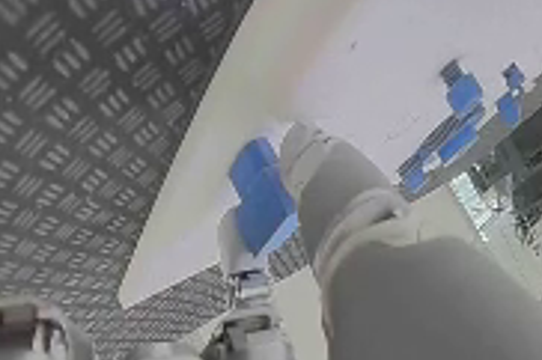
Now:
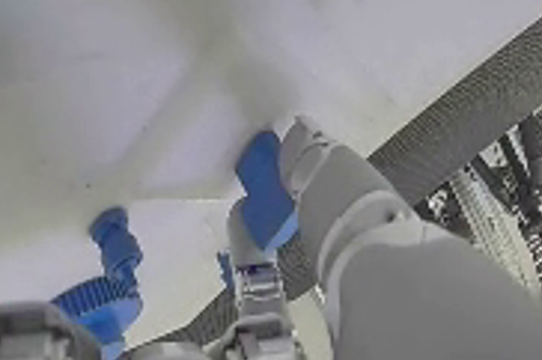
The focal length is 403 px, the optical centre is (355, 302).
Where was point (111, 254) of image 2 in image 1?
[511, 77]
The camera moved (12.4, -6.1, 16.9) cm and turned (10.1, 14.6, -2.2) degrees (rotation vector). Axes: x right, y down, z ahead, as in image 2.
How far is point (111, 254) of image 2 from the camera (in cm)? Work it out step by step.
In image 1: (511, 77)
Lens distortion: too large to triangulate
Depth by eye ≈ 11.9 cm
